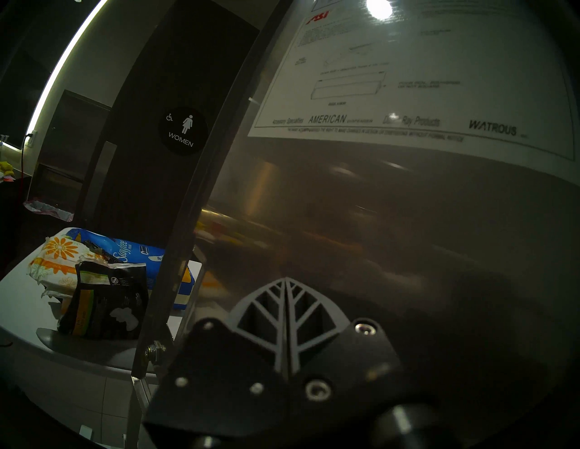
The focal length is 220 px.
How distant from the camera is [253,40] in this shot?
4.492 feet

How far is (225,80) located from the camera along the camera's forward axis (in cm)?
136.4

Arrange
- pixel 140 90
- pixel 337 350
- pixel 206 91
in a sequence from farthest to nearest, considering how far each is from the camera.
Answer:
pixel 206 91 > pixel 140 90 > pixel 337 350

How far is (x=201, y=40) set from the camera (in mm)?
1219

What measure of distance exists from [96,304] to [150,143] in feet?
4.226

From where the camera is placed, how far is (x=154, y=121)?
122.0 centimetres

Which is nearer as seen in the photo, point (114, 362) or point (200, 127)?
point (114, 362)

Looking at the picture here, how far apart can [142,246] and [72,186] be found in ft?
5.142

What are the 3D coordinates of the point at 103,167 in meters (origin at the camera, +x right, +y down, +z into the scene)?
(-1.062, -0.323, 1.140)

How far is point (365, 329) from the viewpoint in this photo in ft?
0.243

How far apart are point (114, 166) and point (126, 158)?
83mm

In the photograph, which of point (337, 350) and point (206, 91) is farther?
point (206, 91)

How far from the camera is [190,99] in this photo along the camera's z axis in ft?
4.235

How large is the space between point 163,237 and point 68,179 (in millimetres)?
871

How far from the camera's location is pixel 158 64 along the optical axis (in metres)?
1.142

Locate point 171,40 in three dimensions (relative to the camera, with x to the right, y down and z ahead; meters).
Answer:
(-0.704, -1.121, 1.133)

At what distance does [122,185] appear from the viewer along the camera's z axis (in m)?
1.216

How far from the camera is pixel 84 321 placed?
0.234 metres

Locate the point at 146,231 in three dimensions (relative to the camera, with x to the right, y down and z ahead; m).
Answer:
(-0.899, 0.058, 1.349)

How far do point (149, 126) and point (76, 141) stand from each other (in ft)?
2.212

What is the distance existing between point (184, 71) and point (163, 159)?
566 mm

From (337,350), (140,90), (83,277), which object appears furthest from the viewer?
(140,90)
